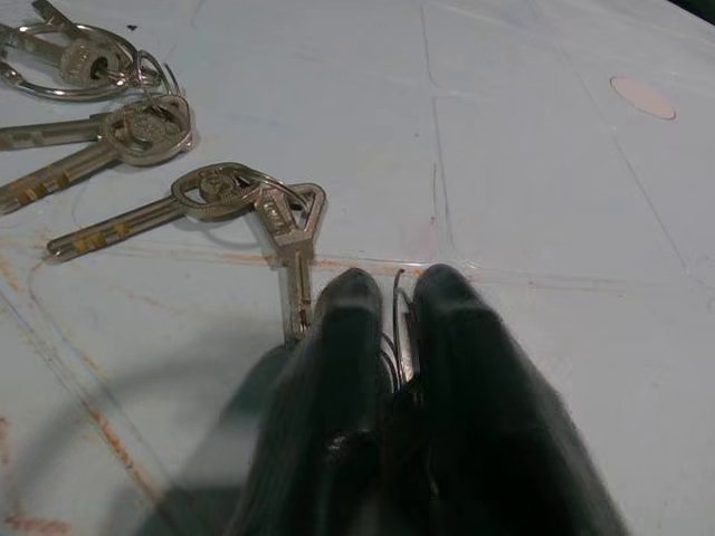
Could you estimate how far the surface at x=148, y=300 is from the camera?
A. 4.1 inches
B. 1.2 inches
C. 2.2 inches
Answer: A
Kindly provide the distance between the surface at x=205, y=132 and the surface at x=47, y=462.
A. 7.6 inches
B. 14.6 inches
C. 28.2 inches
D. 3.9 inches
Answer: D
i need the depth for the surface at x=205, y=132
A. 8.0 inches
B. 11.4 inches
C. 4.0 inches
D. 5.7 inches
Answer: D
